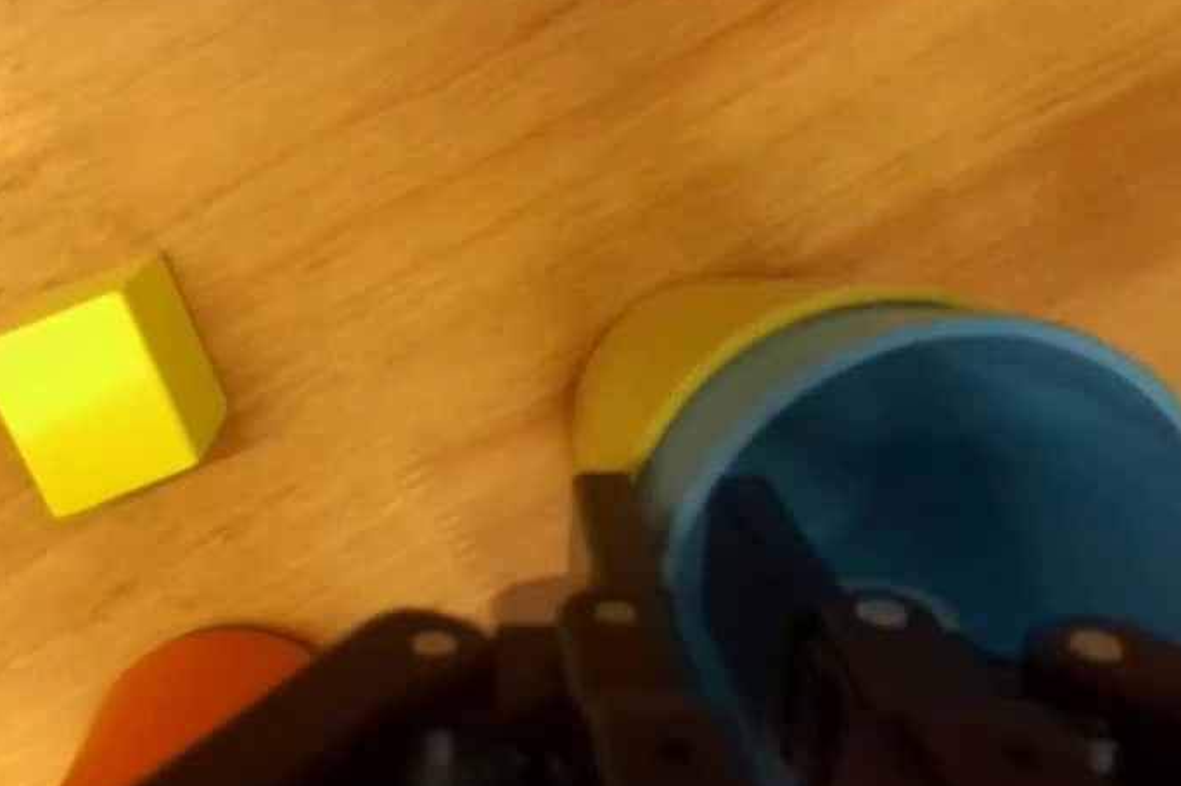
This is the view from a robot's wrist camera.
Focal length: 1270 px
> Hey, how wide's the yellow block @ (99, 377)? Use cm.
3.8
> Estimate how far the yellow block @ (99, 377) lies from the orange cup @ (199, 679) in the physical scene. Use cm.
6.1
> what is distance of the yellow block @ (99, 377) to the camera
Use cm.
21.6
